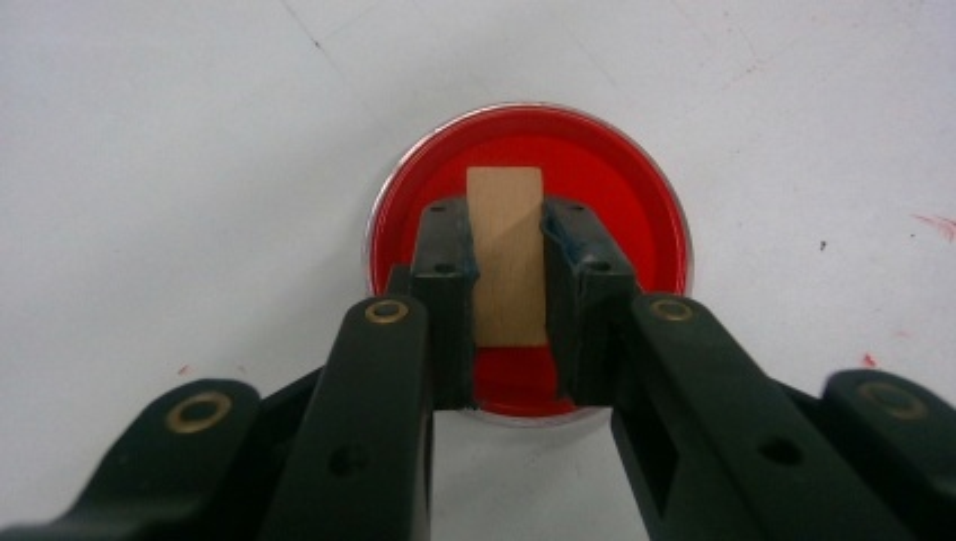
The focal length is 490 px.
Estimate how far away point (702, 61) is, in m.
0.140
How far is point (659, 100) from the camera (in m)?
0.138
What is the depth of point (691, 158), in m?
0.136
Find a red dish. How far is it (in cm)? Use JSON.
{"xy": [630, 213], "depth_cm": 12.1}
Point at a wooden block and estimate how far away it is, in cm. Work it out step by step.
Location: (503, 255)
Endpoints: (504, 166), (509, 347)
Apparent span = sqrt((509 - 504)**2 + (347 - 166)**2) = 181 px
True span ~ 3.8 cm
Depth = focal length * true span / apparent span = 490 * 3.8 / 181 = 10.3 cm
